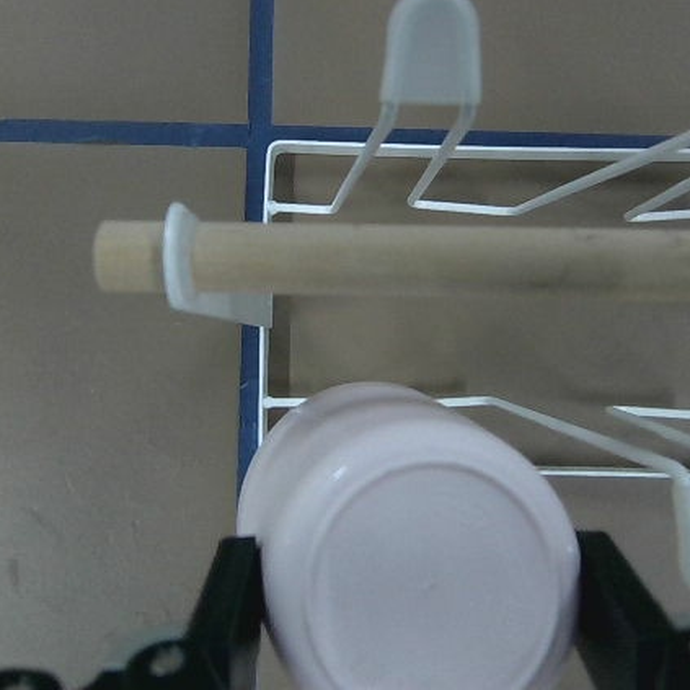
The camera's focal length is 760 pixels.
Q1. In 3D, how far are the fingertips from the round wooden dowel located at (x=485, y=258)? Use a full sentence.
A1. The distance separating the round wooden dowel located at (x=485, y=258) from the fingertips is 7.0 cm.

